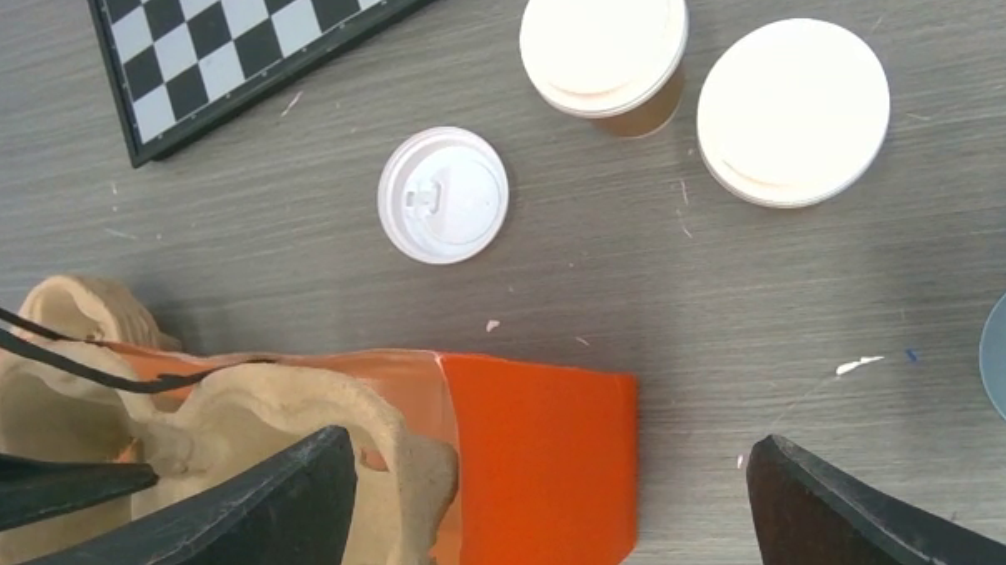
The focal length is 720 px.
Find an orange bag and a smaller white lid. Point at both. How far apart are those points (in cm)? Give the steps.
Orange bag: at (535, 422), depth ≈ 28.6 cm
Smaller white lid: at (605, 29), depth ≈ 36.7 cm
Gap in the image plane ≈ 19.7 cm
Depth gap = 36.7 − 28.6 = 8.1 cm
Straight-line distance = √(gap in the image plane² + depth gap²) = √(19.7² + 8.1²) = 21.3 cm
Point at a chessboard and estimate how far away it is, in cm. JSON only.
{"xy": [222, 22], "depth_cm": 54.6}
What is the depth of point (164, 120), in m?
0.562
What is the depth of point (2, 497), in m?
0.185
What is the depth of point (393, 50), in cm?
52.2
